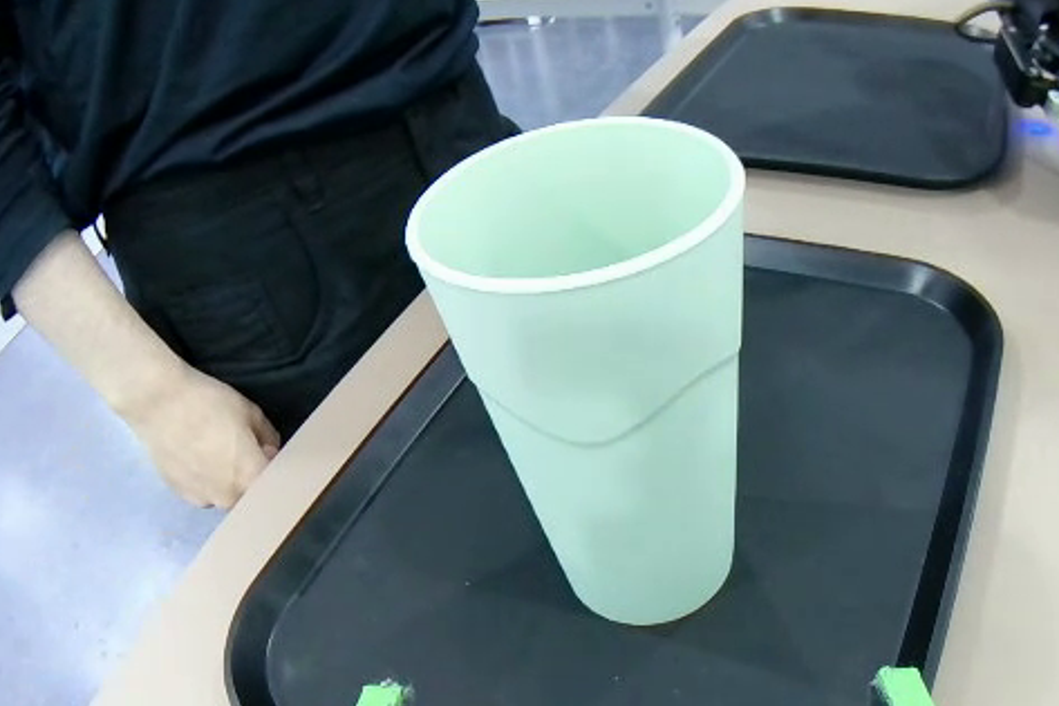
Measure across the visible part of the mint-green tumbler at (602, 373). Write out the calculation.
Actual span ≈ 7.3 cm
Edges: (495, 425), (739, 308)
Span in the image = √((739 - 495)² + (425 - 308)²) = 271 px
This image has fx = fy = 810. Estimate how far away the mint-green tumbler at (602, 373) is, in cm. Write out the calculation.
Depth = focal length × actual span / span in the image = 810 × 7.3 / 271 = 21.8 cm
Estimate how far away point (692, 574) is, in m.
0.280
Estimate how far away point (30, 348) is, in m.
2.375
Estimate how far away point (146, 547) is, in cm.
163.3
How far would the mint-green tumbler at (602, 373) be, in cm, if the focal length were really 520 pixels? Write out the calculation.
Depth = focal length × actual span / span in the image = 520 × 7.3 / 271 = 14.0 cm
